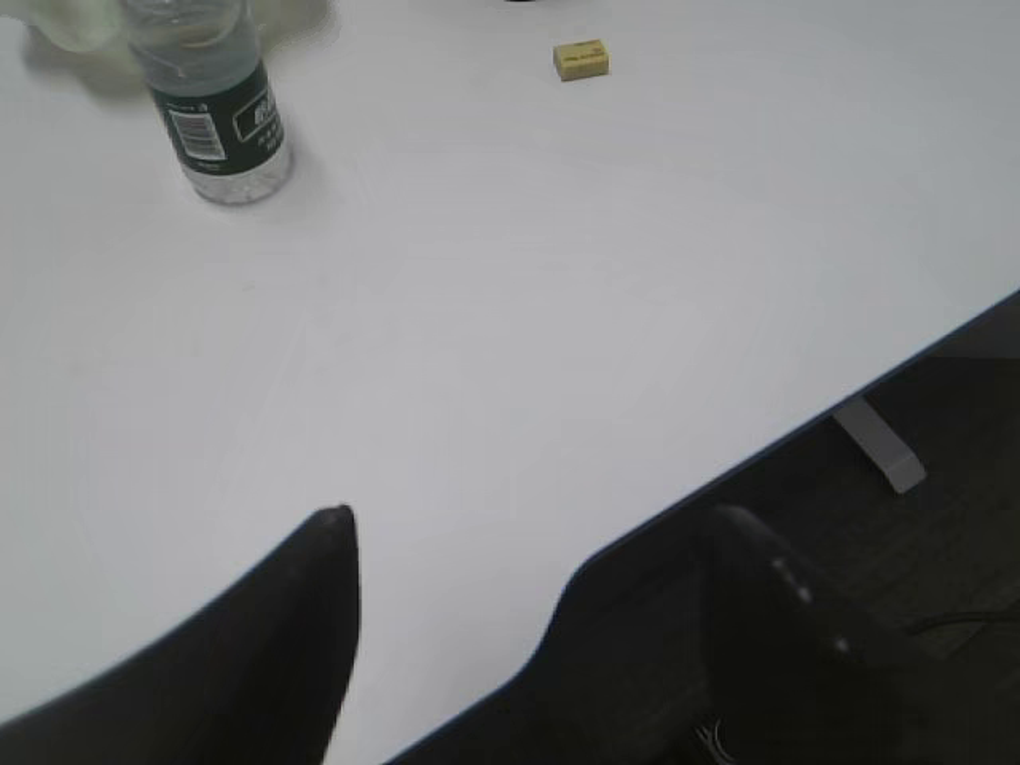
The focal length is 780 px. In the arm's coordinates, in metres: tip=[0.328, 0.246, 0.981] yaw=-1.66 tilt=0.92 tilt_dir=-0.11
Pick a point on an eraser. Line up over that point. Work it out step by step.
Eraser: pixel (580, 59)
Spot straight below the gripper: (498, 736)
Gap right in the image ≈ 0.044 m
Gap up in the image ≈ 0.384 m
Image right, in the arm's axes = (cos(yaw), sin(yaw)) = (cos(-1.66), sin(-1.66)) = (-0.089, -0.996)
Image up, in the arm's axes = (-sin(yaw), cos(yaw)) = (0.996, -0.089)
Move = gap right × image right + gap up × image up = 0.044 × (-0.089, -0.996) + 0.384 × (0.996, -0.089) = (0.379, -0.078) m
New position = tip + move = (0.328, 0.246) + (0.379, -0.078) = (0.707, 0.168) m
Length of the move = √(0.379² + (-0.078)²) = 0.387 m
Lined up to begin with (within 0.02 m)? 0.387 ≥ 0.02, so no
